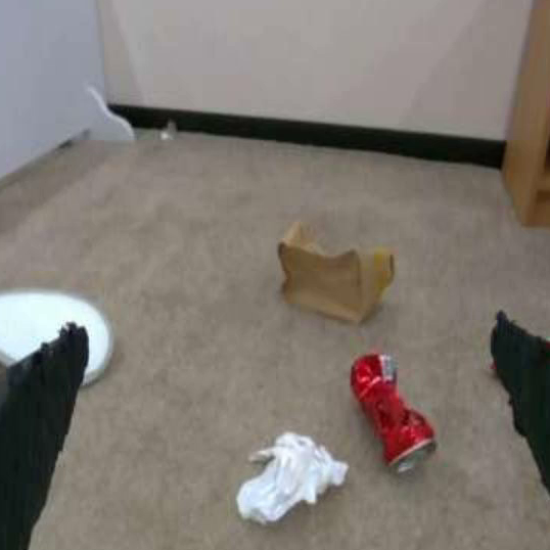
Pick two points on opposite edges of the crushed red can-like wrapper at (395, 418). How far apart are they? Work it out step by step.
True size ~ 12.0 cm
Edges: (364, 355), (413, 454)
Size in the image = sqrt((413 - 364)**2 + (454 - 355)**2) = 110 px
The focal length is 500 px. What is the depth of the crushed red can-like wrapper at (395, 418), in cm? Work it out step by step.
Distance from the camera = focal length * true size / size in the image = 500 * 12.0 / 110 = 54.5 cm
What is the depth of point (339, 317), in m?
0.76
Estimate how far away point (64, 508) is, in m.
0.50
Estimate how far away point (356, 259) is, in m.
0.70
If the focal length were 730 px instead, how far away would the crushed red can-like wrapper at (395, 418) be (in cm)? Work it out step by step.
Distance from the camera = focal length * true size / size in the image = 730 * 12.0 / 110 = 79.6 cm
